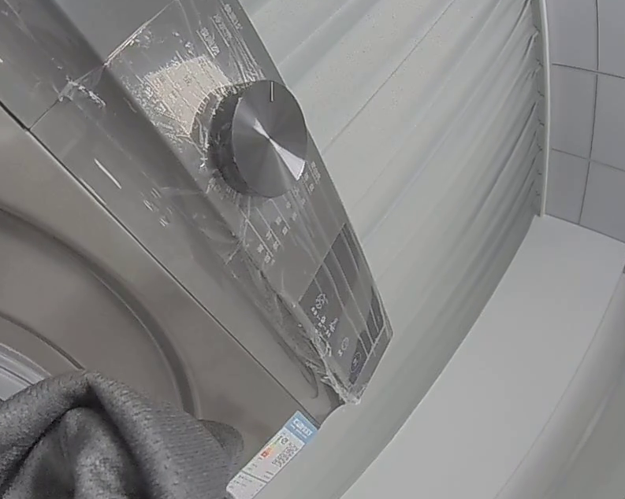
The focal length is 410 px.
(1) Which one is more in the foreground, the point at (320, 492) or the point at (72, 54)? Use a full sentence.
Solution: In the comparison between the point at (320, 492) and the point at (72, 54), the closer to the camera is the point at (72, 54).
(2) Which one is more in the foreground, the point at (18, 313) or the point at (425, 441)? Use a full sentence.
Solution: In the comparison between the point at (18, 313) and the point at (425, 441), the closer to the camera is the point at (18, 313).
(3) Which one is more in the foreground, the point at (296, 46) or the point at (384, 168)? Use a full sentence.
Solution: In the comparison between the point at (296, 46) and the point at (384, 168), the closer to the camera is the point at (296, 46).
